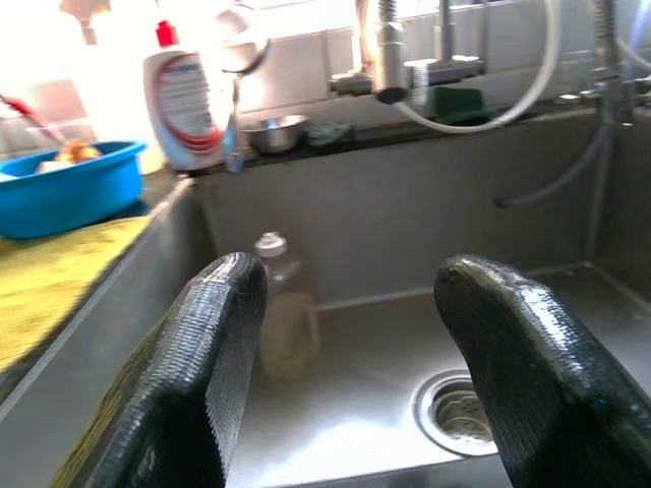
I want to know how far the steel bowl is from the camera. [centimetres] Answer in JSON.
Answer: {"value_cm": 48.3}
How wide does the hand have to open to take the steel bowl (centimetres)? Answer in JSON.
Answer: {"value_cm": 6.8}
